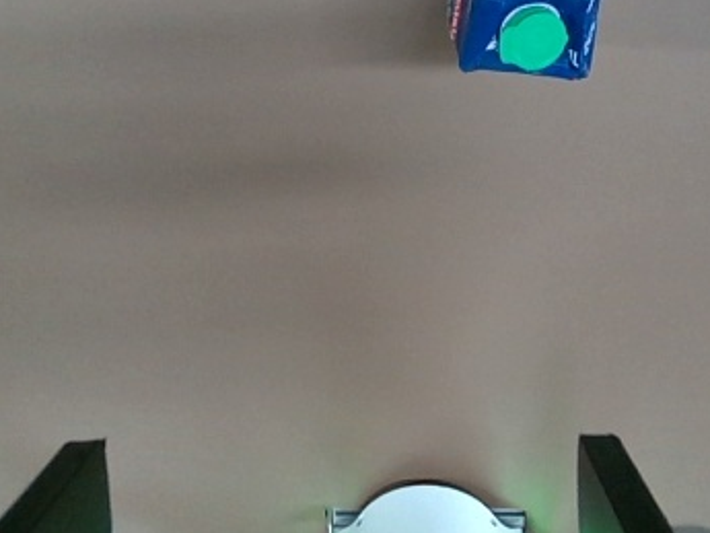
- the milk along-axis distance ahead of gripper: 9.3 inches.
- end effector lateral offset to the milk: Right: 3.1 inches.
